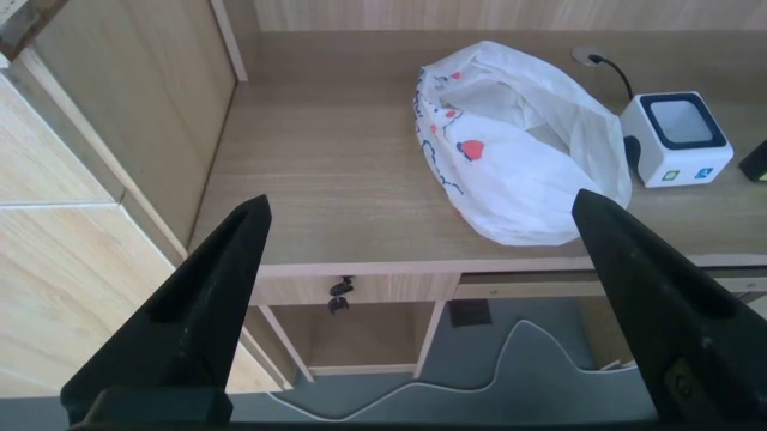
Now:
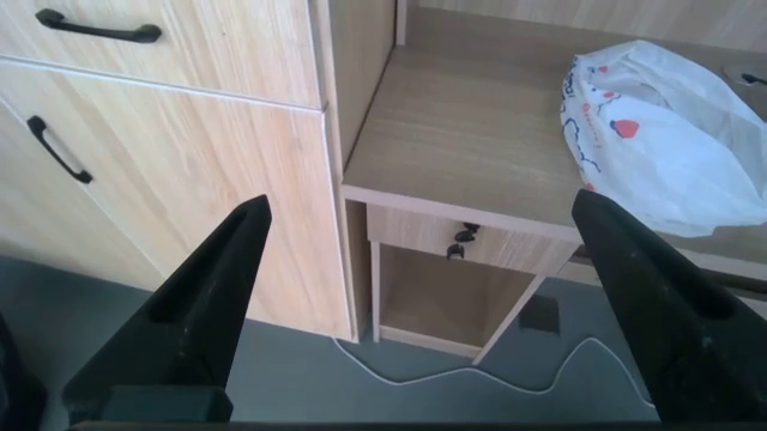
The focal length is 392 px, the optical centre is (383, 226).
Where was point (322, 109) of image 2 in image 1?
[118, 200]
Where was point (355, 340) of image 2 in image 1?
[287, 387]
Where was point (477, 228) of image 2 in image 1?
[351, 278]
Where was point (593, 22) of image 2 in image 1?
[444, 21]
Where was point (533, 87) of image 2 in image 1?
[392, 104]
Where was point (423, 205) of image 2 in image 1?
[283, 269]
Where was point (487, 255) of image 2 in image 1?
[376, 295]
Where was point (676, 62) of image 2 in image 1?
[521, 59]
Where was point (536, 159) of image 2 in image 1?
[400, 188]
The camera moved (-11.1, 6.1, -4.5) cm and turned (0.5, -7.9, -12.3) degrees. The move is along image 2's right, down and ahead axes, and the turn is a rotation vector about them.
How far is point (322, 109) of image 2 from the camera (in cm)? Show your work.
In image 1: (118, 200)
Lens distortion: small
Without the rotation = (118, 200) rotated by (-0.5, 7.9, 12.3) degrees = (200, 159)
Disparity in x = 200 - 322 = -122 px
Pixels from centre = 200 - 383 = -183 px
Depth = (focal length × move right - pixels from centre × move ahead) / disparity = (392 × (-11.1) - (-183) × (-4.5)) / (-122) = (-4351.2 - 823.5) / (-122) = -5174.7 / (-122) = 42.4 cm
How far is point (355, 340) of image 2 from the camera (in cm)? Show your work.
In image 1: (287, 387)
Lens distortion: small
Without the rotation = (287, 387) rotated by (-0.5, 7.9, 12.3) degrees = (311, 368)
Disparity in x = 311 - 355 = -44 px
Pixels from centre = 311 - 383 = -72 px
Depth = (focal length × move right - pixels from centre × move ahead) / disparity = (392 × (-11.1) - (-72) × (-4.5)) / (-44) = (-4351.2 - 324) / (-44) = -4675.2 / (-44) = 106.3 cm
